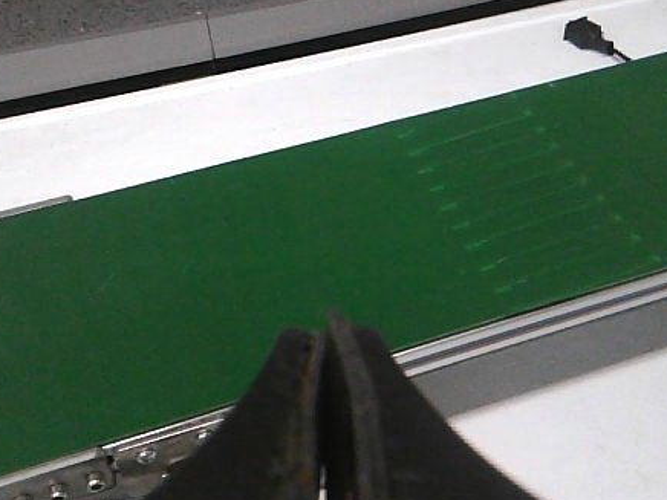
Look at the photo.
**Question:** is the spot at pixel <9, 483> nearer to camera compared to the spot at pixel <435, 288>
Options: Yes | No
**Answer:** Yes

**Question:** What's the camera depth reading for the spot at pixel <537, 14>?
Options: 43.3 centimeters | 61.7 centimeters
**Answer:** 61.7 centimeters

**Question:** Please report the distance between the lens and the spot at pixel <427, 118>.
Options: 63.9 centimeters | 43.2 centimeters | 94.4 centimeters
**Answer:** 43.2 centimeters

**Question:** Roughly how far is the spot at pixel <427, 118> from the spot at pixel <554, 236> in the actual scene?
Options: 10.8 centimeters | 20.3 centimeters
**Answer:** 10.8 centimeters

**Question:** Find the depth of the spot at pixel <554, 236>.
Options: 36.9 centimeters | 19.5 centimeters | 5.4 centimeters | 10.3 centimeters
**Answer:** 36.9 centimeters

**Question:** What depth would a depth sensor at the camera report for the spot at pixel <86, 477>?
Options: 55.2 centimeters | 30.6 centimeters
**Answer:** 30.6 centimeters

